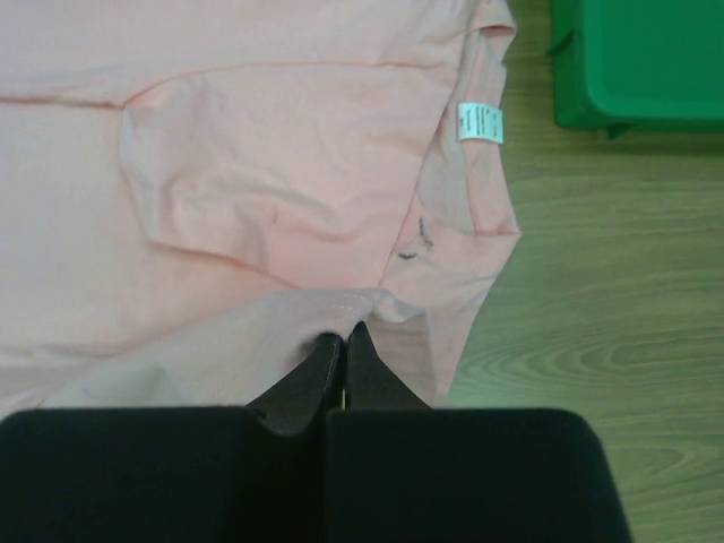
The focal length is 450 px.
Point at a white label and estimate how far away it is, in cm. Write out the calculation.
Position in the image: (481, 119)
Opposite edges: (480, 103), (480, 138)
Apparent size = 138 - 103 = 35 px
Physical size: about 2.5 cm
Depth = focal length * physical size / apparent size = 450 * 2.5 / 35 = 32.1 cm
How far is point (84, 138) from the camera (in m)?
0.284
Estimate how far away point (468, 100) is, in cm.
31.3
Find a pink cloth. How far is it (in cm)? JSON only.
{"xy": [240, 178], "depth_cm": 29.3}
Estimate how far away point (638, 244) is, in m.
0.324
